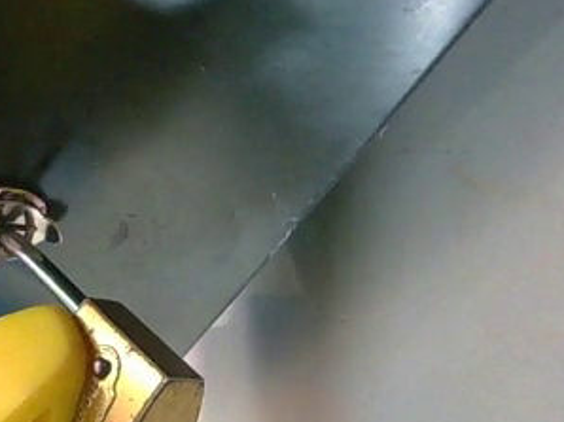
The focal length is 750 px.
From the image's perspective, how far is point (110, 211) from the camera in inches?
6.14

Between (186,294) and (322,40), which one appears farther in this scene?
(186,294)

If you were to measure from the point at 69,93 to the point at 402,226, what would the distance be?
8.9 centimetres

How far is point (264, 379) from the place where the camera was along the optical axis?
0.870 feet

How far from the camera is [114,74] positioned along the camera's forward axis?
0.395ft

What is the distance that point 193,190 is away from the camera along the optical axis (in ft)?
0.495

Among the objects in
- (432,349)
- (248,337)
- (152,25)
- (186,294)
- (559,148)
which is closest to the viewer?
(152,25)

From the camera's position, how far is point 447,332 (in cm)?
16.2

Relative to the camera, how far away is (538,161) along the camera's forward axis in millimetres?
139

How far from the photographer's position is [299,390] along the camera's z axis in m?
0.233

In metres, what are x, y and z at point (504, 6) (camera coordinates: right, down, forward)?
(0.042, -0.039, 0.151)

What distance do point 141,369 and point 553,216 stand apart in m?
0.076

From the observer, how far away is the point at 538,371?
135 millimetres

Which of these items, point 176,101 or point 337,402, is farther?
point 337,402

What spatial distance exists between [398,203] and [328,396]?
65 mm

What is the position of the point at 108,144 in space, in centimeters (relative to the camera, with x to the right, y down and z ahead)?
(-3.2, -1.2, 13.6)

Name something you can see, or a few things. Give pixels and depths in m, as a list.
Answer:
- brass padlock (139, 400): 0.107 m
